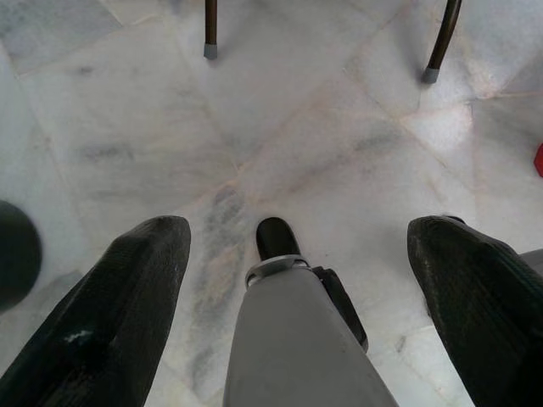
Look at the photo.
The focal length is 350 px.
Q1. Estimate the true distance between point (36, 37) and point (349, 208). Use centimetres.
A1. 69 centimetres

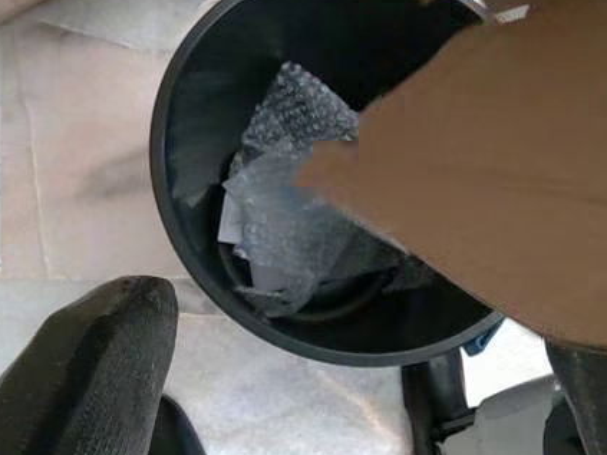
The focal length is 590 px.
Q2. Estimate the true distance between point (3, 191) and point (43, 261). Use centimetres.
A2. 9 centimetres

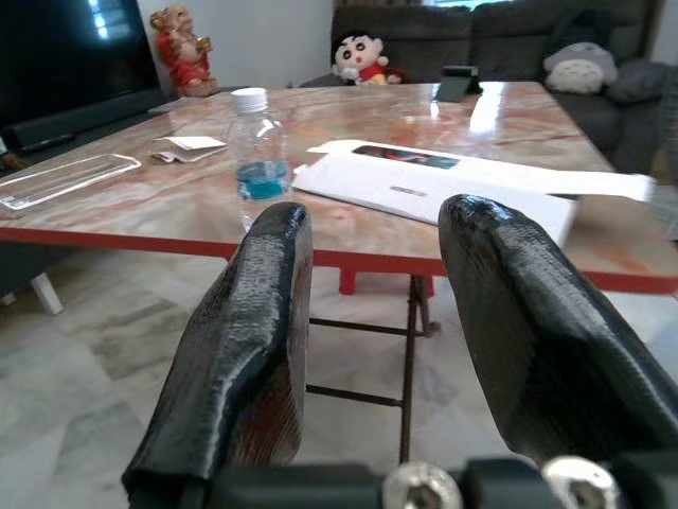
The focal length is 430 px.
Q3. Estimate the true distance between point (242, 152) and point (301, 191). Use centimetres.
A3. 13 centimetres

